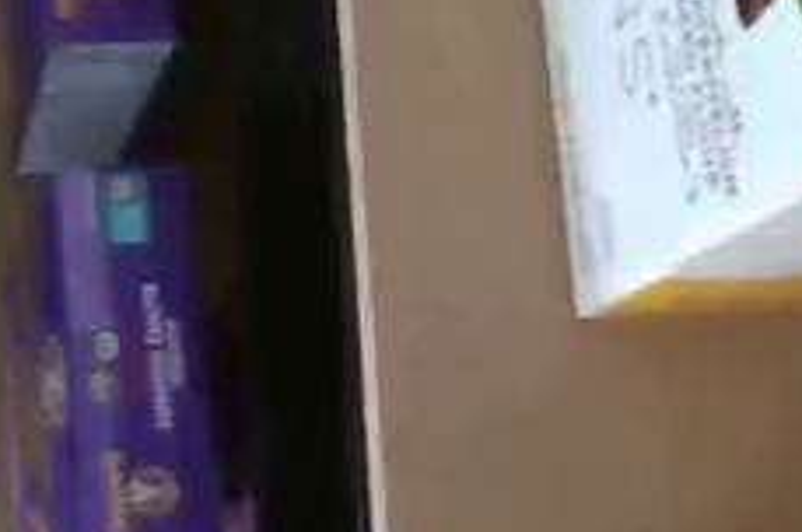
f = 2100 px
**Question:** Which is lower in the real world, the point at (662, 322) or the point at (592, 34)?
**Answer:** The point at (662, 322) is lower.

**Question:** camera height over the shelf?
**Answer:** The camera is at 27 cm.

